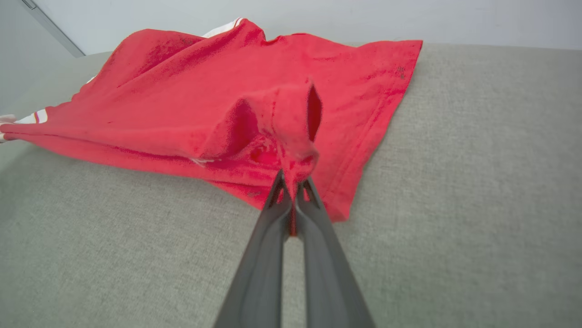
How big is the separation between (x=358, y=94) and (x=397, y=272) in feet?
0.50

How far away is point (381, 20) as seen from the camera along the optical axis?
16.35 inches

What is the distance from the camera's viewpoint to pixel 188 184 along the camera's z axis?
186 millimetres

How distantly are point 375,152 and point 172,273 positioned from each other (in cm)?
17.2

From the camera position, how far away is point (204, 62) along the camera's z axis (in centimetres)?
31.6

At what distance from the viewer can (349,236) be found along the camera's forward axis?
144 mm

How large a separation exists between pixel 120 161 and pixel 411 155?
255 mm

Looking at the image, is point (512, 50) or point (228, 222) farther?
point (512, 50)

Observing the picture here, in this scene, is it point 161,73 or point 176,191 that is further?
point 161,73

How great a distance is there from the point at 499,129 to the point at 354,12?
0.35 m

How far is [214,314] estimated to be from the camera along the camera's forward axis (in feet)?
0.43

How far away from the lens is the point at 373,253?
0.14m

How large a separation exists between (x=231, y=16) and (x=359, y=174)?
0.48 m

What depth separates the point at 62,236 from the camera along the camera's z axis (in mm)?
179

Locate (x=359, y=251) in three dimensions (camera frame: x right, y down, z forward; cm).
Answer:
(4.3, 5.7, 13.8)

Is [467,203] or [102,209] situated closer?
[467,203]

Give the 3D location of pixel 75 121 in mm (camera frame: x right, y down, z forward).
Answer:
(-264, -48, 263)

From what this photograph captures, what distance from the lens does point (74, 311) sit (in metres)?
0.15

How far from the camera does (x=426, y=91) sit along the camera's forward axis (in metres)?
0.21

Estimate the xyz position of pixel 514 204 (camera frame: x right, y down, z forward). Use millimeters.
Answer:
(148, 29, 141)

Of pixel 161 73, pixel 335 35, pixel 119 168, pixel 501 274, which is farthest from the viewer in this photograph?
pixel 335 35

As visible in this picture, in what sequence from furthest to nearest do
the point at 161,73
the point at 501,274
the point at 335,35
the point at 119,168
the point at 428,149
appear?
the point at 335,35
the point at 161,73
the point at 119,168
the point at 428,149
the point at 501,274

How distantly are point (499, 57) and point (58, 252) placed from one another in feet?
1.50
